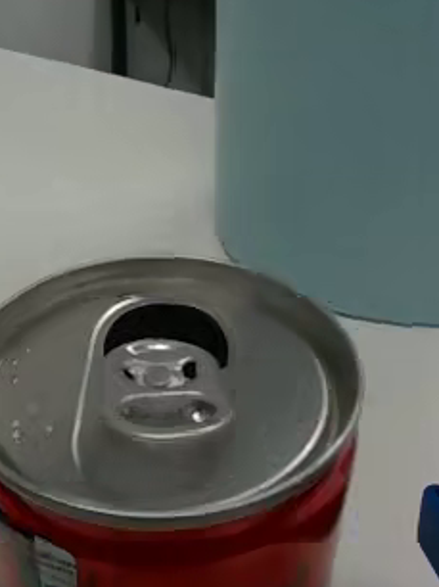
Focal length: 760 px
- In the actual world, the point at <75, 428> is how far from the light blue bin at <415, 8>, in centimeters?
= 18.1
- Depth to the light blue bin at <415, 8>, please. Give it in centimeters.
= 22.3
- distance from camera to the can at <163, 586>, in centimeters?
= 8.4
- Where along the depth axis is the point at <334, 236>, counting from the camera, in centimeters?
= 27.3
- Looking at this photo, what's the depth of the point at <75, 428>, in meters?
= 0.090
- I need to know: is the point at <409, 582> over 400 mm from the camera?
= No
